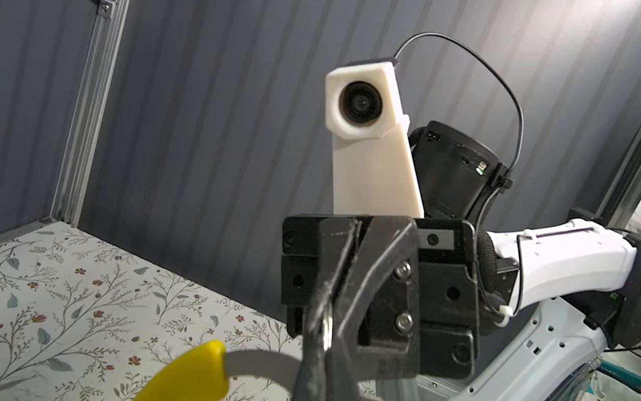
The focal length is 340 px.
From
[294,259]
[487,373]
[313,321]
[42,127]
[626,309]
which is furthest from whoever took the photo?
[42,127]

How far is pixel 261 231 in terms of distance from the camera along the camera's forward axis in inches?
29.09

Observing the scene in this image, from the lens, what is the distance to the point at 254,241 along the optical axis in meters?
0.746

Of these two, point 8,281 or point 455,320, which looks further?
point 8,281

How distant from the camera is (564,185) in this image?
644 mm

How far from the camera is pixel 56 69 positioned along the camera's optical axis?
0.612 meters

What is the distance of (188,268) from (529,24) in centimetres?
81.4

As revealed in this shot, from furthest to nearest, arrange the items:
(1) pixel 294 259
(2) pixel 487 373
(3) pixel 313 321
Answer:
(2) pixel 487 373 → (1) pixel 294 259 → (3) pixel 313 321

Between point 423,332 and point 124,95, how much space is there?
752mm

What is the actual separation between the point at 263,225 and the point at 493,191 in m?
0.546

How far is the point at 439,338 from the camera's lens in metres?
0.169

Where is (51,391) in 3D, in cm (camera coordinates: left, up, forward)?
(32.8, -21.4, 44.7)

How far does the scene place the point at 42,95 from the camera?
0.610 meters

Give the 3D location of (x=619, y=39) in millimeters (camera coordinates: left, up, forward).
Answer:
(-520, 262, 571)

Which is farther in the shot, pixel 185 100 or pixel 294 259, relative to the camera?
pixel 185 100

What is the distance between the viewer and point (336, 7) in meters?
0.610

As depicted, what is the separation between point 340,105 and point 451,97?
53.3cm

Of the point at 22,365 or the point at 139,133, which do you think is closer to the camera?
the point at 22,365

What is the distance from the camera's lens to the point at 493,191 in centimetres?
24.9

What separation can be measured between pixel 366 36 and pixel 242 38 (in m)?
0.241

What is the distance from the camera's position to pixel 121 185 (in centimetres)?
75.8

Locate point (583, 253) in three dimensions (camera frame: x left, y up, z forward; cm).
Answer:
(-26.6, -4.8, 35.3)

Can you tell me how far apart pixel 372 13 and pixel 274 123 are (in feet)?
0.878
